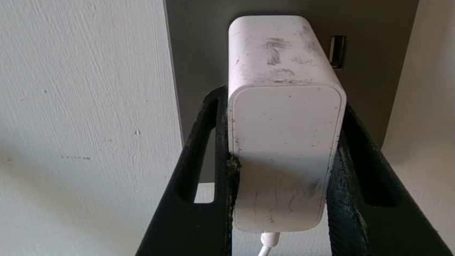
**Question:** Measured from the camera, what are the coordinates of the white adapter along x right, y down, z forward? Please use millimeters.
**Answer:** (11, 4, 94)

